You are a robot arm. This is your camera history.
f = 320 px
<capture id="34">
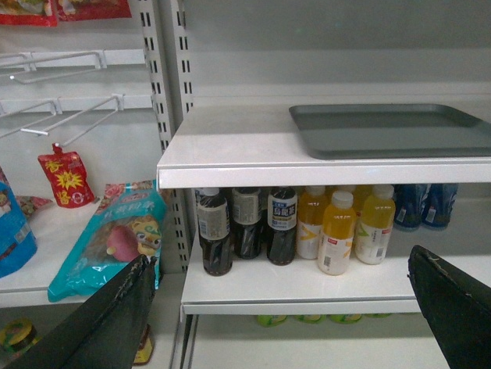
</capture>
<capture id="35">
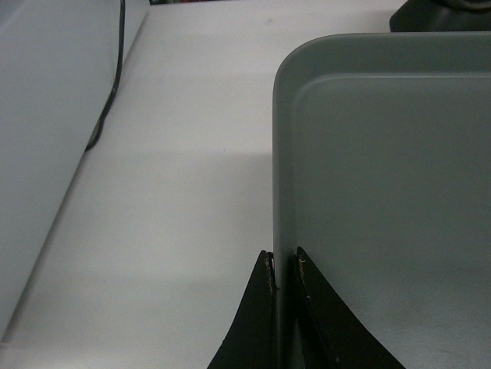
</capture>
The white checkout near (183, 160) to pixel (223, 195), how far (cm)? Estimated: 5.4 cm.
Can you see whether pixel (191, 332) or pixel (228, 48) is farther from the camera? I'd go with pixel (228, 48).
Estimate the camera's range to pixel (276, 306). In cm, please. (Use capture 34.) Around 62.3 cm.
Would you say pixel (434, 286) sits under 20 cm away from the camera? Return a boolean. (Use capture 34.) true
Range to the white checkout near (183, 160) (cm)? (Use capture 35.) The depth is 26.9 cm.
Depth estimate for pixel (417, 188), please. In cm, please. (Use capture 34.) It's roughly 74.8 cm from the lens.
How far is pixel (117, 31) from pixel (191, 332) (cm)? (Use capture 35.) Approximately 28.5 cm.
